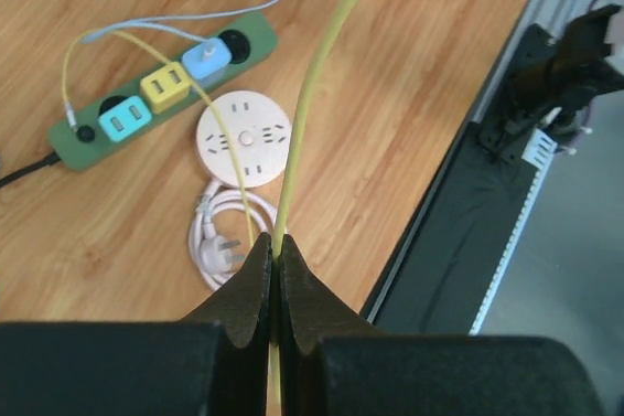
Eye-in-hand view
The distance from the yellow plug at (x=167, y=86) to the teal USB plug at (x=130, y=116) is 0.041 m.
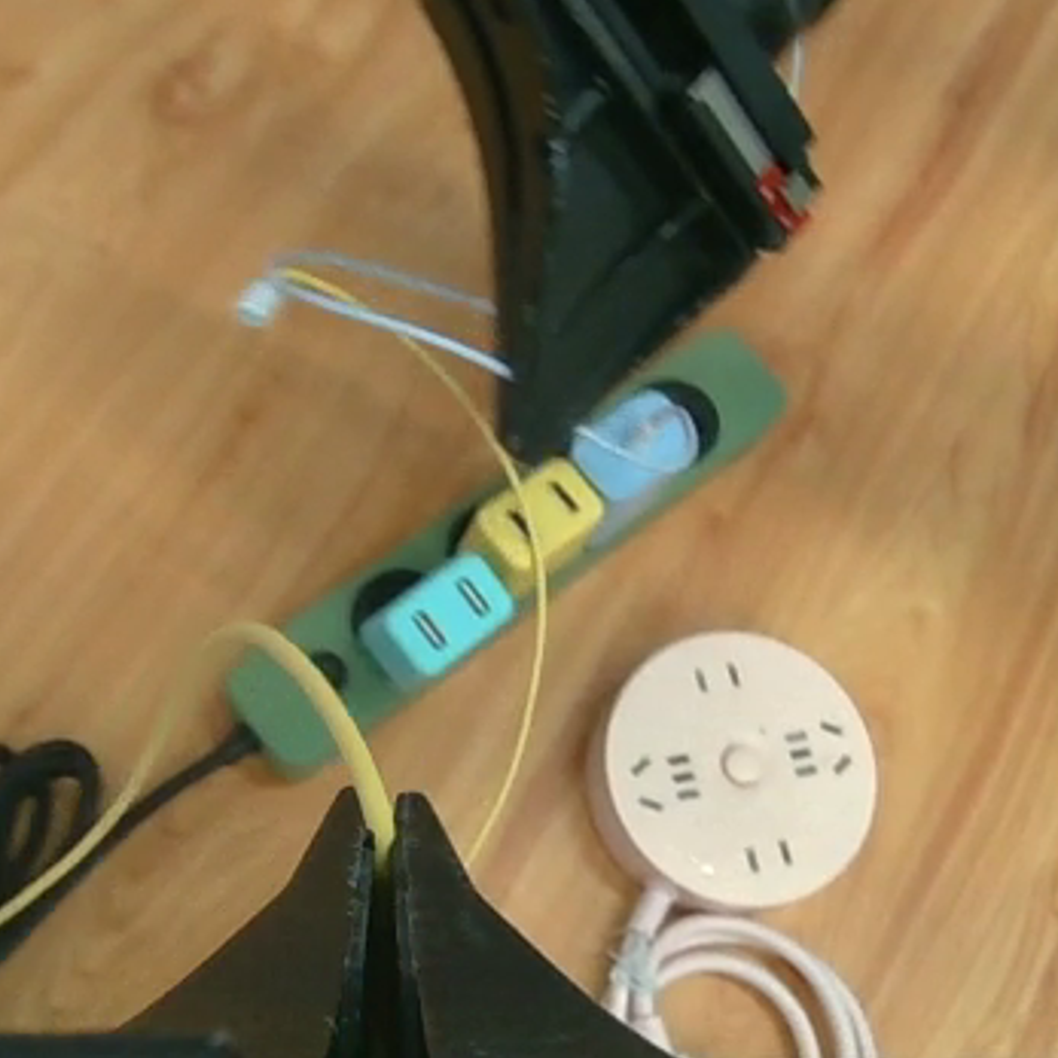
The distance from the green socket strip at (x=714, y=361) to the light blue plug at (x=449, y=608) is 0.175 m.
